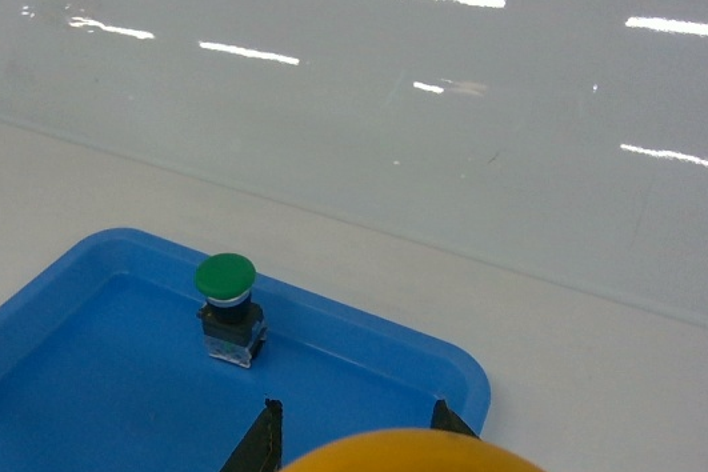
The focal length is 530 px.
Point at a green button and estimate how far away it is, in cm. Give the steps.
Pixel: (224, 276)
Edges: (195, 276), (255, 276)
Apparent size = 255 − 195 = 60 px
Physical size ≈ 3.7 cm
Depth = focal length × physical size / apparent size = 530 × 3.7 / 60 = 32.7 cm
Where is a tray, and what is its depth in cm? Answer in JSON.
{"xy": [47, 454], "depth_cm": 32.8}
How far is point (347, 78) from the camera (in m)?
0.453
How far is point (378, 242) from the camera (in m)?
0.470
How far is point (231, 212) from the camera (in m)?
0.502
